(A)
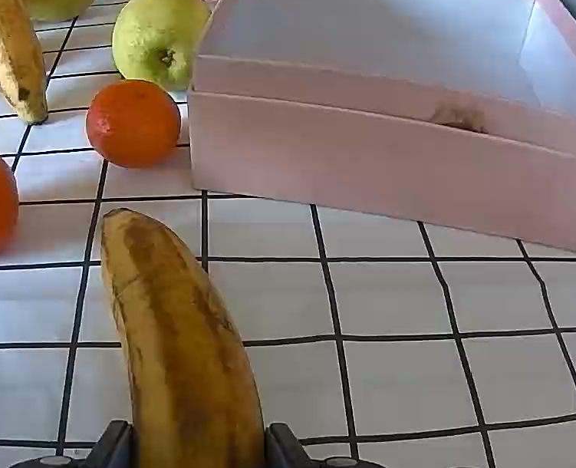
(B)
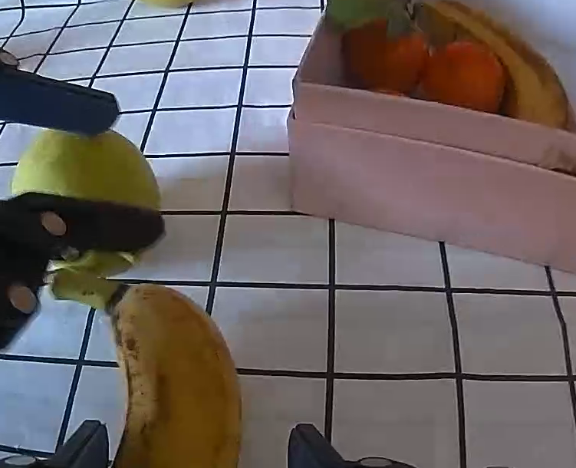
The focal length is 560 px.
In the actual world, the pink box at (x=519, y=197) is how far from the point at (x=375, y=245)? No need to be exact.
0.06 m
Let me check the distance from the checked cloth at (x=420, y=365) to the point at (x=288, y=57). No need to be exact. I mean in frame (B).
0.21 m
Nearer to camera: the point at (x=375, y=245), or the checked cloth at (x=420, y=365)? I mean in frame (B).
The checked cloth at (x=420, y=365)
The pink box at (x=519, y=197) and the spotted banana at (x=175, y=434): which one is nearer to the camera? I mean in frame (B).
The spotted banana
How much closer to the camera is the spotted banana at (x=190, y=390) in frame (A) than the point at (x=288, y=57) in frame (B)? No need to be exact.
0.21 m
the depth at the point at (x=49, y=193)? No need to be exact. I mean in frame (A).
0.25 m
